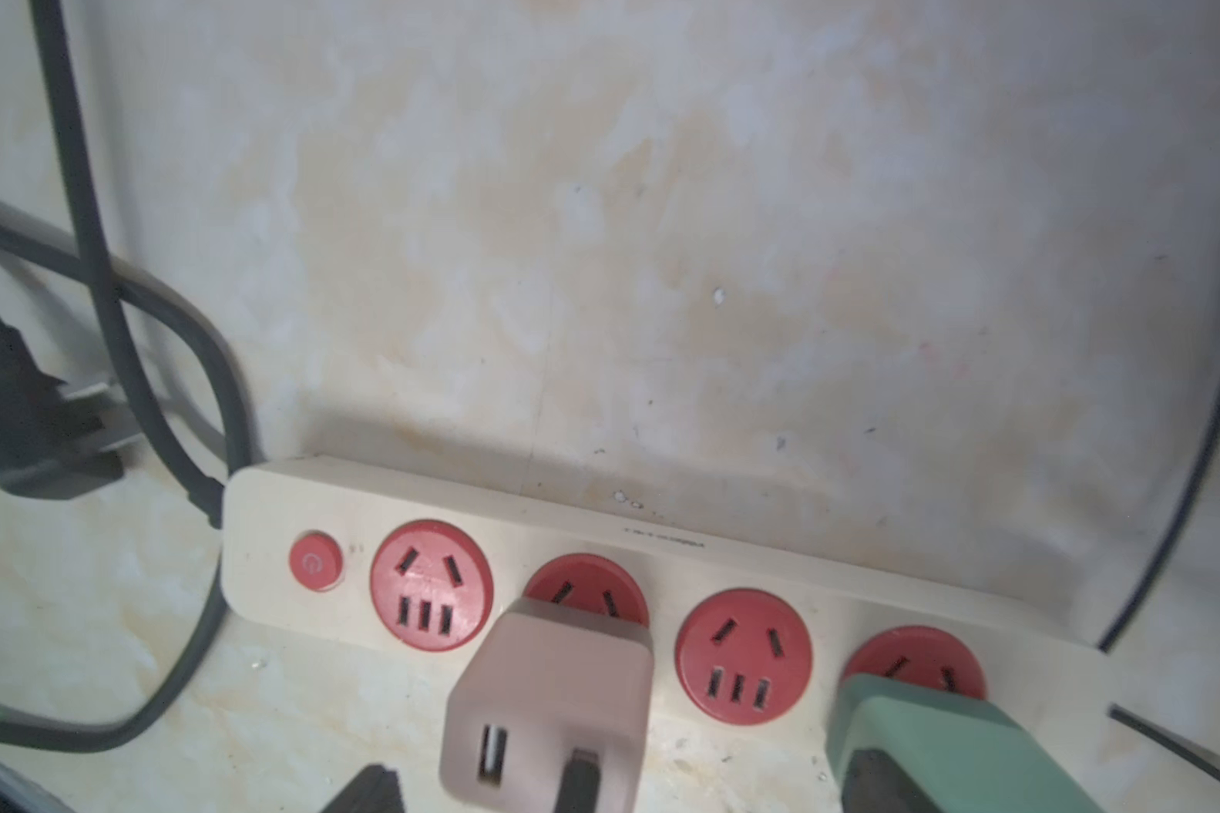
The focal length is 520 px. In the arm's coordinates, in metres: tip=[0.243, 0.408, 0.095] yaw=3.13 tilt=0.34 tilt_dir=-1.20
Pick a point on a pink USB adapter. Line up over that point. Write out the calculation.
Pink USB adapter: at (549, 706)
Going straight down, the gripper lands at: (605, 749)
Error right in the image ≈ -0.012 m
Error up in the image ≈ 0.006 m
Image right, in the arm's axes = (cos(yaw), sin(yaw)) = (cos(3.13), sin(3.13)) = (-1.000, 0.012)
Image up, in the arm's axes = (-sin(yaw), cos(yaw)) = (-0.012, -1.000)
Move = error right × image right + error up × image up = -0.012 × (-1.000, 0.012) + 0.006 × (-0.012, -1.000) = (0.012, -0.006) m
New position = tip + move = (0.243, 0.408) + (0.012, -0.006) = (0.255, 0.402) m
Distance to move = √(0.012² + (-0.006)²) = 0.013 m
Already lined up (within 0.02 m)? 0.013 < 0.02, so yes
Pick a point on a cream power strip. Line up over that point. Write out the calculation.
Cream power strip: at (665, 537)
Going straight down, the gripper lands at: (605, 749)
Error right in the image ≈ 0.011 m
Error up in the image ≈ 0.025 m
Image right, in the arm's axes = (cos(yaw), sin(yaw)) = (cos(3.13), sin(3.13)) = (-1.000, 0.012)
Image up, in the arm's axes = (-sin(yaw), cos(yaw)) = (-0.012, -1.000)
Move = error right × image right + error up × image up = 0.011 × (-1.000, 0.012) + 0.025 × (-0.012, -1.000) = (-0.011, -0.025) m
New position = tip + move = (0.243, 0.408) + (-0.011, -0.025) = (0.232, 0.383) m
Distance to move = √((-0.011)² + (-0.025)²) = 0.027 m
Already lined up (within 0.02 m)? 0.027 ≥ 0.02, so no
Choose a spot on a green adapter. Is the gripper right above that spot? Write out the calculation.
Green adapter: at (977, 754)
Going straight down, the gripper lands at: (605, 749)
Error right in the image ≈ 0.079 m
Error up in the image ≈ -0.006 m
Image right, in the arm's axes = (cos(yaw), sin(yaw)) = (cos(3.13), sin(3.13)) = (-1.000, 0.012)
Image up, in the arm's axes = (-sin(yaw), cos(yaw)) = (-0.012, -1.000)
Move = error right × image right + error up × image up = 0.079 × (-1.000, 0.012) + (-0.006) × (-0.012, -1.000) = (-0.079, 0.007) m
New position = tip + move = (0.243, 0.408) + (-0.079, 0.007) = (0.164, 0.415) m
Distance to move = √((-0.079)² + 0.007²) = 0.079 m
Lined up (within 0.02 m)? 0.079 ≥ 0.02, so no
